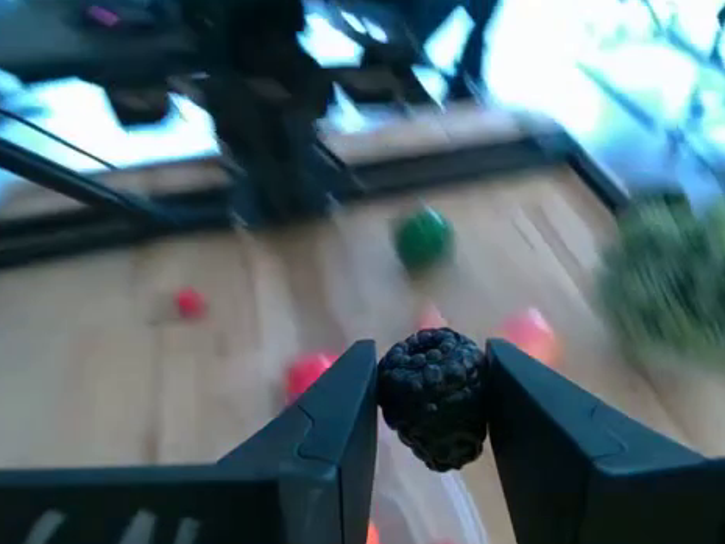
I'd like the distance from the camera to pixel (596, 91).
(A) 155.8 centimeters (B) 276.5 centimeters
B
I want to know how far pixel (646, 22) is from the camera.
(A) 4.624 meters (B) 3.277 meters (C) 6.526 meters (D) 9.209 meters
B
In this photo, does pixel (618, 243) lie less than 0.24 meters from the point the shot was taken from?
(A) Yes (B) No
B
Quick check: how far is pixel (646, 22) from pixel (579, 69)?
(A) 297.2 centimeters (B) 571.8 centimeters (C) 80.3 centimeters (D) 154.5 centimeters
C
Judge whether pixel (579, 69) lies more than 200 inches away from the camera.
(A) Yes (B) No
B
